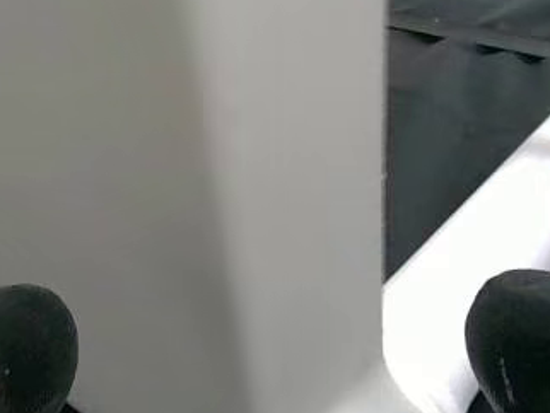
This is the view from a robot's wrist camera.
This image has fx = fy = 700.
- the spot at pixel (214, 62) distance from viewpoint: 8.4 centimetres
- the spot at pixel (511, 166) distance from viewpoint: 22.4 centimetres
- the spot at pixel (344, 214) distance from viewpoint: 11.1 centimetres
